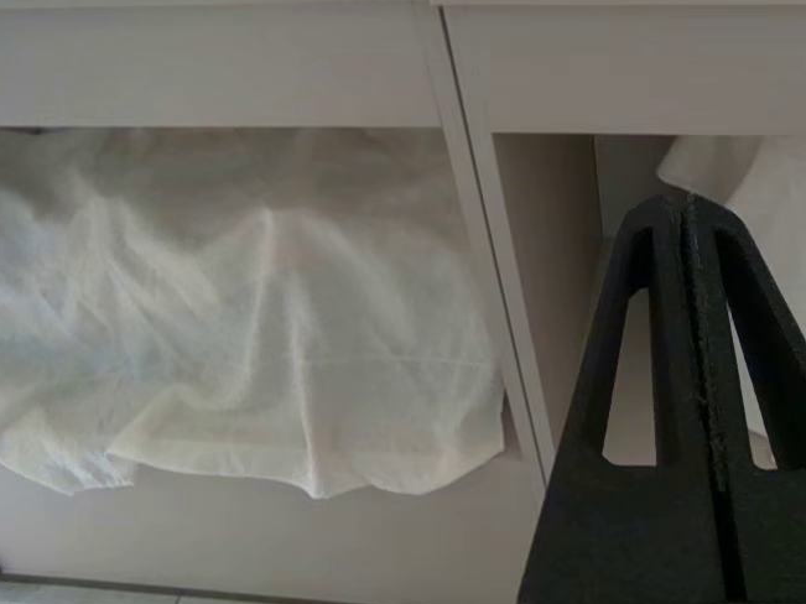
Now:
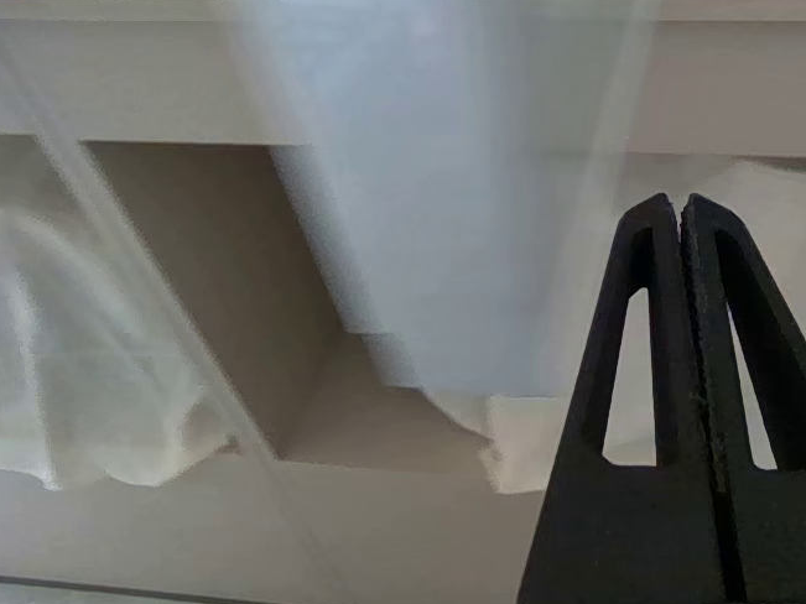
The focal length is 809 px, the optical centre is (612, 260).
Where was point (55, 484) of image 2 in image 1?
[319, 492]
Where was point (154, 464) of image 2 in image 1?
[423, 472]
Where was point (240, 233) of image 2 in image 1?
[549, 232]
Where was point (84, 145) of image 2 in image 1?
[492, 137]
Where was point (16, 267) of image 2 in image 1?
[297, 270]
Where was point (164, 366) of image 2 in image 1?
[433, 371]
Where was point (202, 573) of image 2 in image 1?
[415, 585]
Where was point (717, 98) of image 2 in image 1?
out of view
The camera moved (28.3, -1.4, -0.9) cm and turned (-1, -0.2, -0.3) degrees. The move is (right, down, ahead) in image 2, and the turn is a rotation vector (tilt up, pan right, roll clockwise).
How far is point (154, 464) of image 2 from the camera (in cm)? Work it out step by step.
Same point in image 1: (423, 472)
Lens distortion: small
Corrected for the turn = (423, 472) rotated by (1, 0.2, 0.3) degrees = (426, 456)
Disparity in x = 426 - 154 = 272 px
Pixels from centre = 426 - 612 = -186 px
Depth = (focal length * move right - pixels from centre * move ahead) / disparity = (809 * 28.3 - (-186) * (-0.9)) / 272 = (22894.7 - 167.4) / 272 = 22727.3 / 272 = 83.6 cm
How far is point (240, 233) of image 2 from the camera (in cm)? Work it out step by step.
Same point in image 1: (549, 232)
Lens distortion: small
Corrected for the turn = (549, 232) rotated by (1, 0.2, 0.3) degrees = (552, 218)
Disparity in x = 552 - 240 = 312 px
Pixels from centre = 552 - 612 = -60 px
Depth = (focal length * move right - pixels from centre * move ahead) / disparity = (809 * 28.3 - (-60) * (-0.9)) / 312 = (22894.7 - 54) / 312 = 22840.7 / 312 = 73.2 cm
